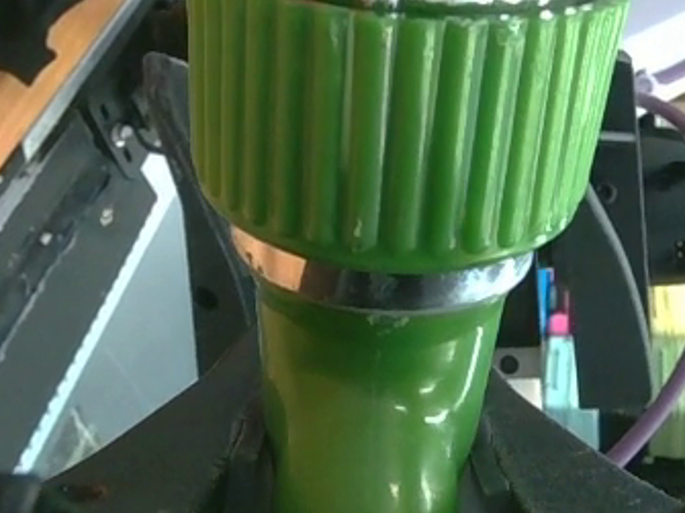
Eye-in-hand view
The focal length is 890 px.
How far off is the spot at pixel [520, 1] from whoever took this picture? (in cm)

6.8 centimeters

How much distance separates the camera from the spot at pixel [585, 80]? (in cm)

7.6 centimeters

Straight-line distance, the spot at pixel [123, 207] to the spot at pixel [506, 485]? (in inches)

20.5 inches

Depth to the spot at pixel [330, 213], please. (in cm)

7.6 centimeters

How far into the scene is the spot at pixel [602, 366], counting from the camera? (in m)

0.245 meters

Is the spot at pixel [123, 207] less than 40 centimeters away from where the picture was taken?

no

